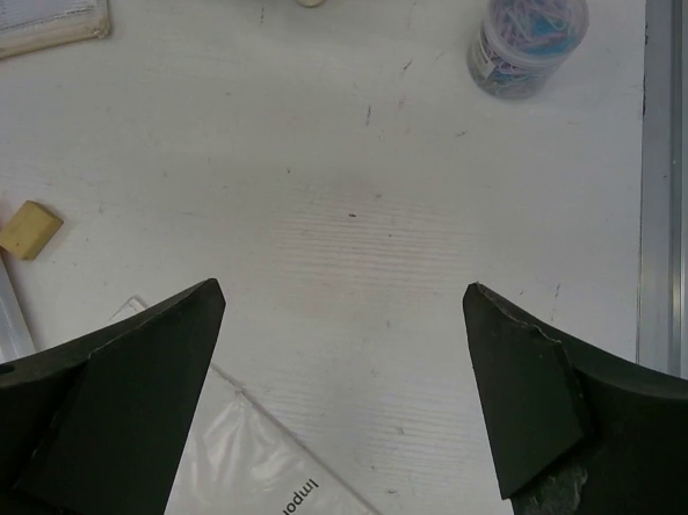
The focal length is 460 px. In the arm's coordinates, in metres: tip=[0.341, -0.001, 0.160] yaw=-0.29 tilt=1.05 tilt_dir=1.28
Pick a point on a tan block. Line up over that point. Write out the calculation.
Tan block: at (27, 233)
Spot straight below the gripper: (350, 306)
Gap right in the picture: about -0.204 m
Gap up in the picture: about 0.041 m
Picture right, in the arm's axes = (cos(yaw), sin(yaw)) = (cos(-0.29), sin(-0.29)) = (0.958, -0.286)
Picture up, in the arm's axes = (-sin(yaw), cos(yaw)) = (0.286, 0.958)
Move = gap right * picture right + gap up * picture up = -0.204 * (0.958, -0.286) + 0.041 * (0.286, 0.958) = (-0.184, 0.098) m
New position = tip + move = (0.341, -0.001) + (-0.184, 0.098) = (0.157, 0.097) m
Length of the move = sqrt((-0.184)^2 + 0.098^2) = 0.208 m
Lined up before moving (within 0.02 m)? 0.208 >= 0.02, so no
